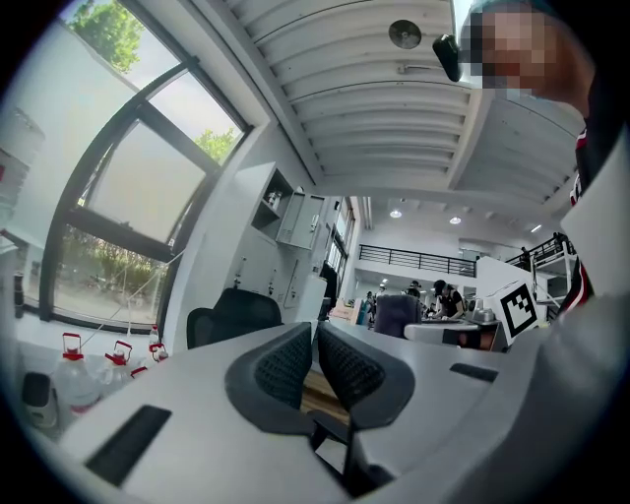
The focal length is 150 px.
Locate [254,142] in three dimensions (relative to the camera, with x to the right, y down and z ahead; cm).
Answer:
(-58.0, -101.6, 116.8)

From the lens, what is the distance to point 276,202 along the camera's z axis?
1.122 metres

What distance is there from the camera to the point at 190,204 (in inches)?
41.95

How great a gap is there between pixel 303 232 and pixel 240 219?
1.408 ft

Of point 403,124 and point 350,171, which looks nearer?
point 403,124

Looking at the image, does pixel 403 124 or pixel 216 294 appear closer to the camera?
pixel 216 294

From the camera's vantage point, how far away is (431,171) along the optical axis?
1.657m

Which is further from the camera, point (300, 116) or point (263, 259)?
point (300, 116)

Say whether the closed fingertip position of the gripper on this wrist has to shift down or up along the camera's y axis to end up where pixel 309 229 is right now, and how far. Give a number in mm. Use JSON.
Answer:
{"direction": "up", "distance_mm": 196}

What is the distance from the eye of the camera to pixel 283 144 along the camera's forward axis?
5.057ft

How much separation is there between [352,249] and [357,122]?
430.4cm

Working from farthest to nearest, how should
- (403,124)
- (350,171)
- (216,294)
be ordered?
(350,171) > (403,124) > (216,294)

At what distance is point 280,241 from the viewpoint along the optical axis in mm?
1029

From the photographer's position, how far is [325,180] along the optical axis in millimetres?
2388

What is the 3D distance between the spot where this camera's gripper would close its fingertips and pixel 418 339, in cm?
14.0

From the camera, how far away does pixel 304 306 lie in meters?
1.574

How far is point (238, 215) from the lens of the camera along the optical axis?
2.718 feet

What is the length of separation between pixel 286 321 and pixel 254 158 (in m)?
1.543

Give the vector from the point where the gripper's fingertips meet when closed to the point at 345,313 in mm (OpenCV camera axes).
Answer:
(1052, 2283, 5056)

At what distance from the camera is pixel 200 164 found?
3.369 feet

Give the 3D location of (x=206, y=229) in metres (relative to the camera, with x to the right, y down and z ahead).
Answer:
(-0.797, -0.146, 0.937)

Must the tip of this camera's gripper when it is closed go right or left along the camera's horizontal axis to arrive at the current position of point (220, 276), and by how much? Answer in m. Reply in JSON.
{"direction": "left", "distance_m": 0.518}

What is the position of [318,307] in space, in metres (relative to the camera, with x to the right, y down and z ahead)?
(0.031, 0.752, 1.865)

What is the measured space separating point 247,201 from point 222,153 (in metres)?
0.949

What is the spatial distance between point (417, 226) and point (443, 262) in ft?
6.068

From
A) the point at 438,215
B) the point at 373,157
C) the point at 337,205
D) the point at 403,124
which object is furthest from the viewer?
the point at 438,215

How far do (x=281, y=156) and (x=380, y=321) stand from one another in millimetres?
1889
